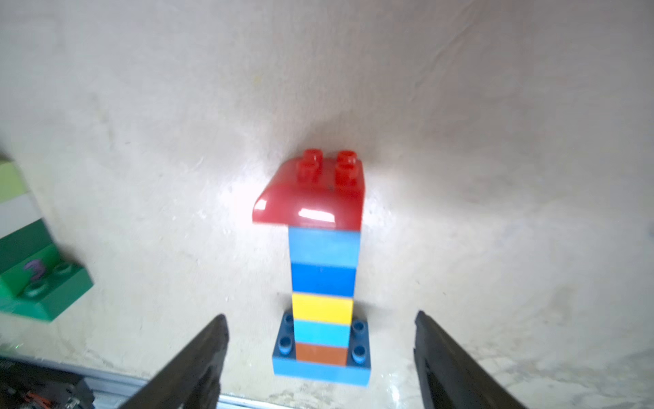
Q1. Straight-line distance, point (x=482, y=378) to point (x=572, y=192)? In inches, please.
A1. 4.3

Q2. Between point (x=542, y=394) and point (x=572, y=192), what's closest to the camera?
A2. point (x=572, y=192)

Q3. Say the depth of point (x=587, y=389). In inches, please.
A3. 7.4

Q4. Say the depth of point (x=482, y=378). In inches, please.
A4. 2.5

